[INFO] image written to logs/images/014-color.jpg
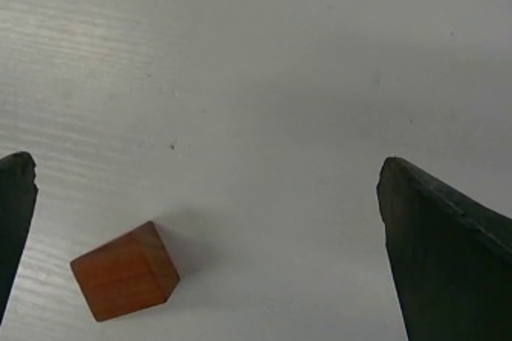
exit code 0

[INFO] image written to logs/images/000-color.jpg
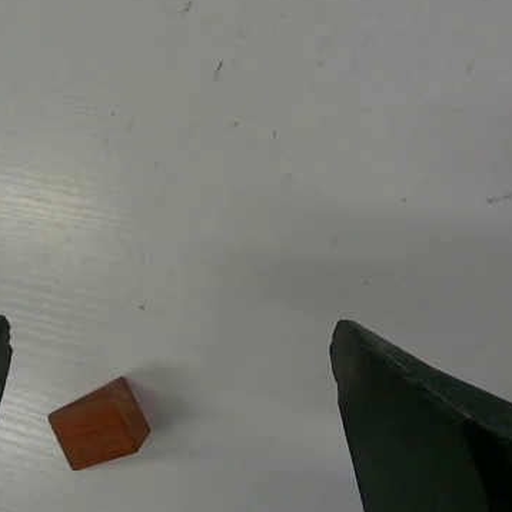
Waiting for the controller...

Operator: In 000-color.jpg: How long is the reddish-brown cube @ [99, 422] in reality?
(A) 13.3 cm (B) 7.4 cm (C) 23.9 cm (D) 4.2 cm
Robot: (D)
